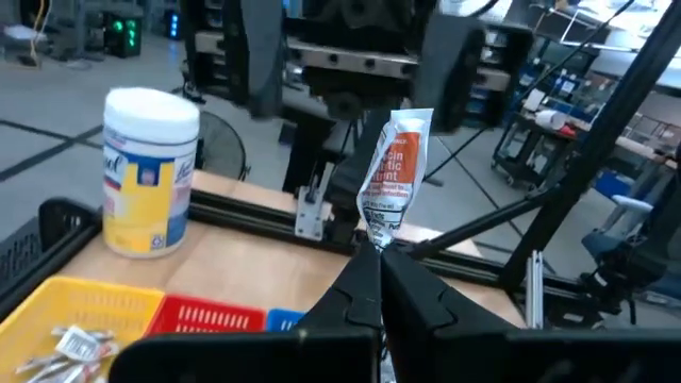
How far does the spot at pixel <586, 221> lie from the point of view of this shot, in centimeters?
380.2 centimeters
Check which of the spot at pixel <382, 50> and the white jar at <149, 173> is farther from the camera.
The white jar at <149, 173>
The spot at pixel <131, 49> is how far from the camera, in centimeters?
411.4 centimeters
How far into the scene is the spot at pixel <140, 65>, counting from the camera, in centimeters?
412.1 centimeters
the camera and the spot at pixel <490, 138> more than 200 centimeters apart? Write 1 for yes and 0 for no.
1
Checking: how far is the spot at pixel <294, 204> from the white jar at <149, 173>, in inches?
13.5 inches
